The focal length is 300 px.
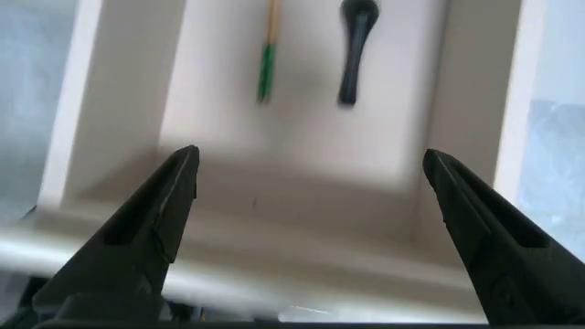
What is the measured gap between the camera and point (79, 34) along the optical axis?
243 mm

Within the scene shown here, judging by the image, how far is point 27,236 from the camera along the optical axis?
0.707ft

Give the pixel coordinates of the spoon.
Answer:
[355, 46]

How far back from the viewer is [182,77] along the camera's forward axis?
14.08 inches

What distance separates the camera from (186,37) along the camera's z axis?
36.3 centimetres

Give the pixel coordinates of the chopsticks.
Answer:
(266, 55)
